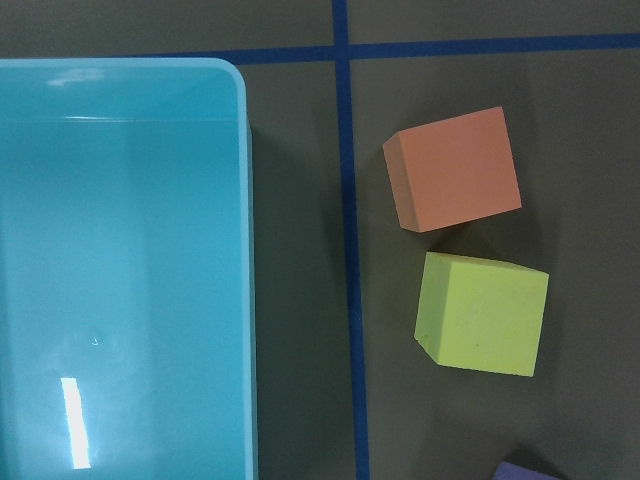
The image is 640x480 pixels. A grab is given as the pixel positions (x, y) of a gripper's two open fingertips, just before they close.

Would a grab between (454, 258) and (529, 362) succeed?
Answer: No

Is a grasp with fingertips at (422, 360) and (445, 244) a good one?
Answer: Yes

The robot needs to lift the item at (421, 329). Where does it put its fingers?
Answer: [[458, 371], [493, 244]]

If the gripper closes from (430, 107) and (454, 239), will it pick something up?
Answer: Yes

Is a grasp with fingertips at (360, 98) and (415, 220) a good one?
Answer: No

